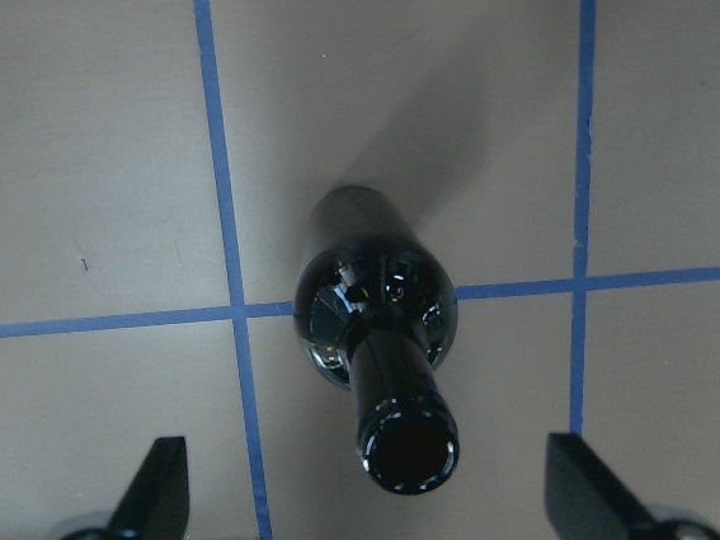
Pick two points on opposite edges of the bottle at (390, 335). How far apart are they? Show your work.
Real size: about 6.6 cm
Edges: (320, 371), (456, 303)
Size in the image = sqrt((456 - 320)^2 + (371 - 303)^2) = 152 px
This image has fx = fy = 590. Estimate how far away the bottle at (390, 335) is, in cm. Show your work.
Depth = focal length * real size / size in the image = 590 * 6.6 / 152 = 25.6 cm
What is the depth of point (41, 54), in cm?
37.3
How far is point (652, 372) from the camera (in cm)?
42.5
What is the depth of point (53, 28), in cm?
36.9
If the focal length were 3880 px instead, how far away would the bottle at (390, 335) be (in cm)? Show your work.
Depth = focal length * real size / size in the image = 3880 * 6.6 / 152 = 168.5 cm
